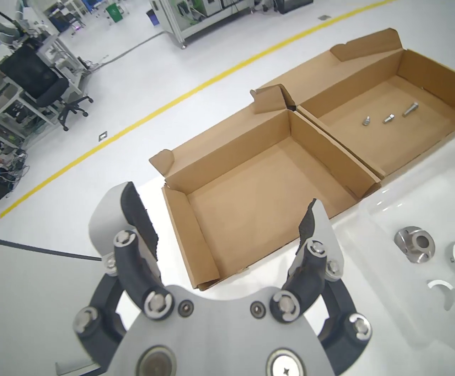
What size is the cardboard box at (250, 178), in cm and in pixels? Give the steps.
Real span ≈ 32.2 cm
Edges: (172, 224), (326, 134)
Span in the image = sqrt((326 - 172)^2 + (224 - 134)^2) = 178 px
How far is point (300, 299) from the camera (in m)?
0.063
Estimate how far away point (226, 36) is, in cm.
221.3
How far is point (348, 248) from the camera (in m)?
0.270
